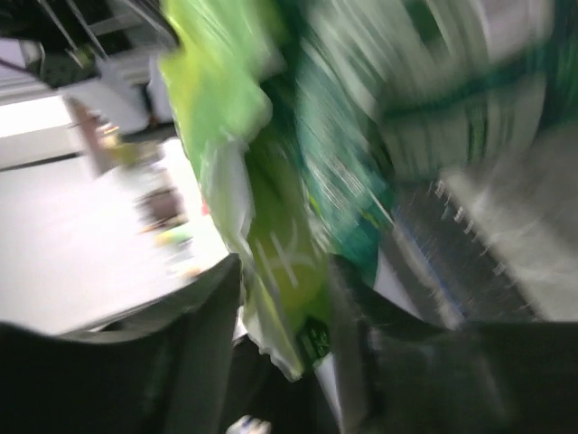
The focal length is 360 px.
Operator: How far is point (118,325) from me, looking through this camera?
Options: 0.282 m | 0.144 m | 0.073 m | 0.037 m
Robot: 0.073 m
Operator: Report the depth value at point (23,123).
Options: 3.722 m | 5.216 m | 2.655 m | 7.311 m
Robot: 2.655 m
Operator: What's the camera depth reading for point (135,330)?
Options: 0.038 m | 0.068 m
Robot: 0.068 m
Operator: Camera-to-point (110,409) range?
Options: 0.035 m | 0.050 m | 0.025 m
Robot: 0.050 m
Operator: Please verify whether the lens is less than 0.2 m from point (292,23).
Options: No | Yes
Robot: Yes
